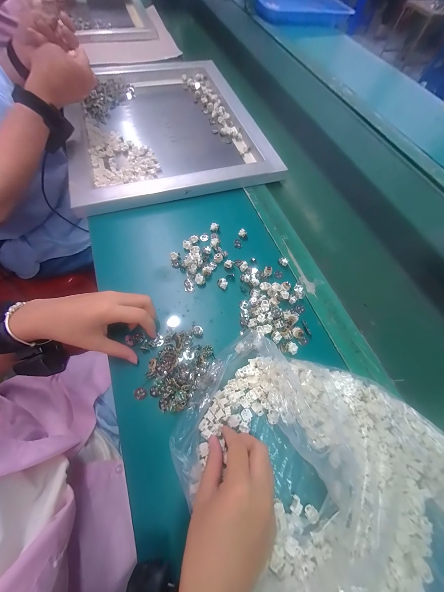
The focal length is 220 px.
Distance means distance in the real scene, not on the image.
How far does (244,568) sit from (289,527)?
0.275 feet

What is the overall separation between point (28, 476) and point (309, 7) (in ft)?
5.658

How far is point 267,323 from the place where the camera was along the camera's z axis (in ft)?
1.036

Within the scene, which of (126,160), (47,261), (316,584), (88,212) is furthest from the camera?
(47,261)

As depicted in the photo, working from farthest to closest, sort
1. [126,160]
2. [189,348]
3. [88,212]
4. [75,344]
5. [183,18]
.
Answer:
[183,18]
[126,160]
[88,212]
[189,348]
[75,344]

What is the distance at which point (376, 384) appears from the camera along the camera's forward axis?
0.280 meters

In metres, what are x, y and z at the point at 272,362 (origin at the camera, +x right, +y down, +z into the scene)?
(0.068, 0.089, 0.292)

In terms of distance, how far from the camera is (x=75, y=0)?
2.926ft

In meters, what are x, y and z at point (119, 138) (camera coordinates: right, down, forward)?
(-0.228, -0.351, 0.489)

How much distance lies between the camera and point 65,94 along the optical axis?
0.382 metres

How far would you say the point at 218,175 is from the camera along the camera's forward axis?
429 mm

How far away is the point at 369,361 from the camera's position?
312 mm

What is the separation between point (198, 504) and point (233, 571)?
0.047 metres

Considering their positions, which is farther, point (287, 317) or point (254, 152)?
point (254, 152)

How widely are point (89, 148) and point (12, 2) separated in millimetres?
916

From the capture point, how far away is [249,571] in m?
0.163

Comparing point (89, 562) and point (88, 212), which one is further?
point (88, 212)

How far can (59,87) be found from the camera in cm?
36.7

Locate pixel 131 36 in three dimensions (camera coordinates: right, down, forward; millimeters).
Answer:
(-309, -891, 750)

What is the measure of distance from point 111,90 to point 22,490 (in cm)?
81.1

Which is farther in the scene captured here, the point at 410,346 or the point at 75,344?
the point at 410,346

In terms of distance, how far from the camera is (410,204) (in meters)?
0.462

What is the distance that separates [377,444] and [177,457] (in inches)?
9.12
